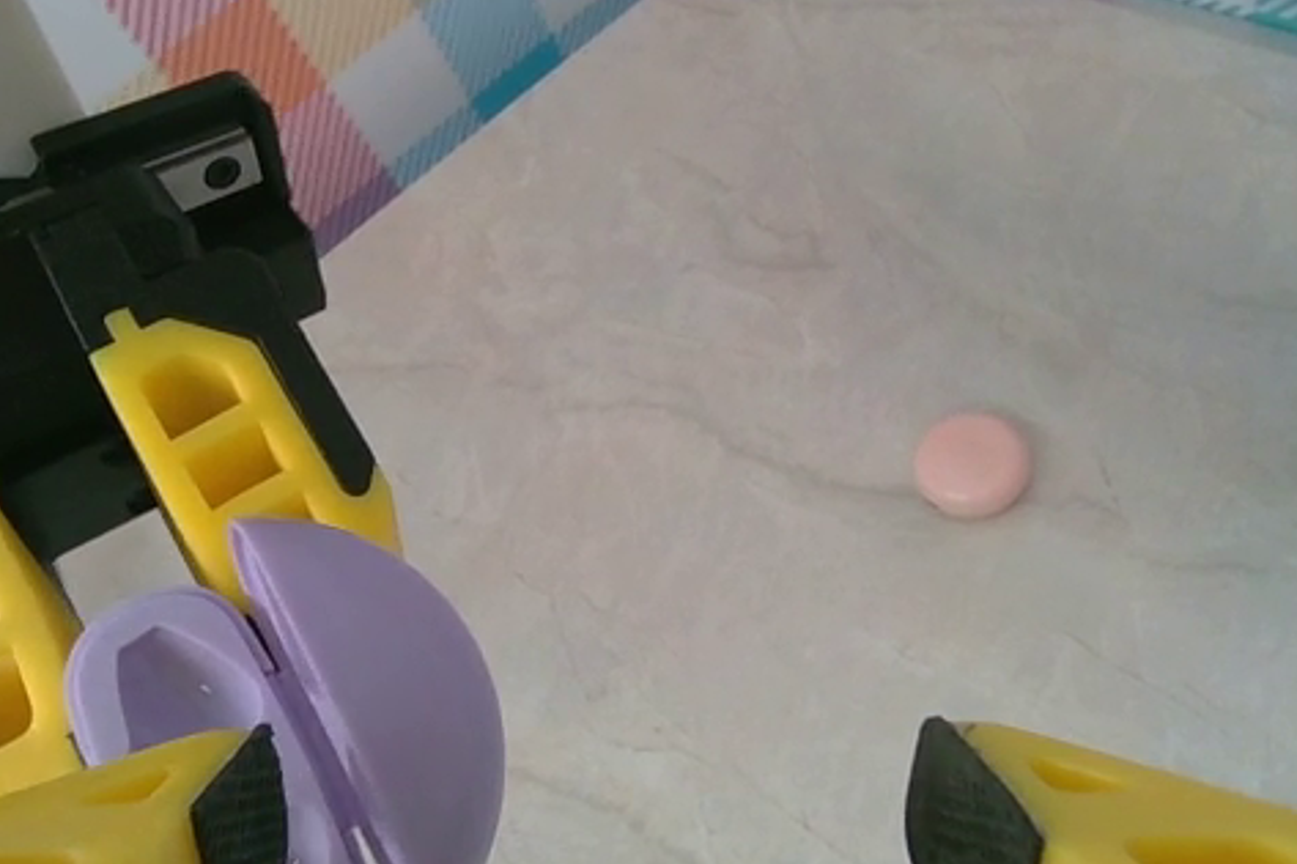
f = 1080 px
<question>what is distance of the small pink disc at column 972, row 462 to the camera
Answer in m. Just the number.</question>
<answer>0.465</answer>
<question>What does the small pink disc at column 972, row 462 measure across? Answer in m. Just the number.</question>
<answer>0.048</answer>
